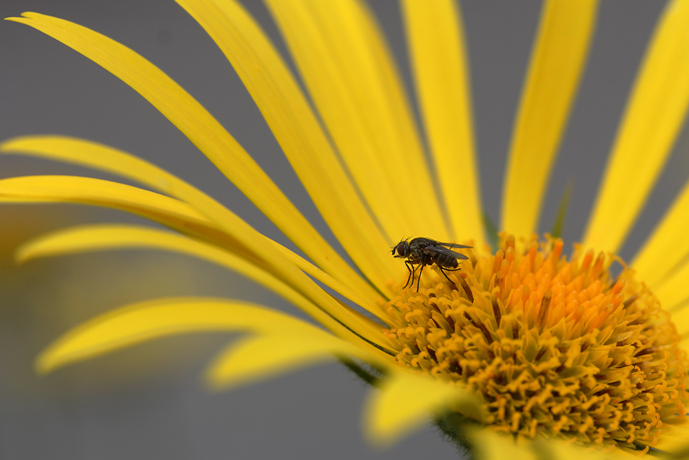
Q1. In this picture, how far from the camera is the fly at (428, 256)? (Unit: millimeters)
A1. 63 millimeters

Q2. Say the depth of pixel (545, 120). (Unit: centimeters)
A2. 7.8 centimeters

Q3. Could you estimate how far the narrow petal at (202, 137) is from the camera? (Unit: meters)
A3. 0.058 meters

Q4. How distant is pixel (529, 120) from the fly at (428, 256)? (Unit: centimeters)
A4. 2.0 centimeters

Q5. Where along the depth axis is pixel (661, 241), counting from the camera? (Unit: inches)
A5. 3.0 inches

